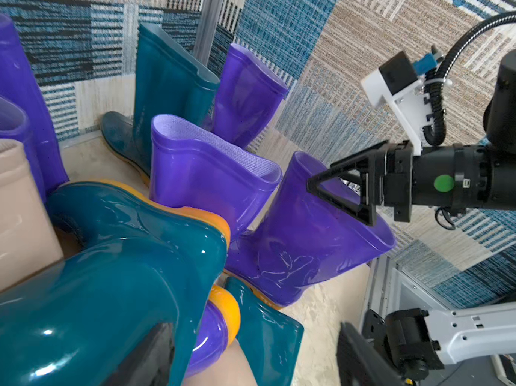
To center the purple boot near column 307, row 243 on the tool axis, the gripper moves 0.08 m right and 0.15 m down.
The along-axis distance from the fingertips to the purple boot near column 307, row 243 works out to 0.24 m.
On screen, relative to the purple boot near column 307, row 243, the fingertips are lower.
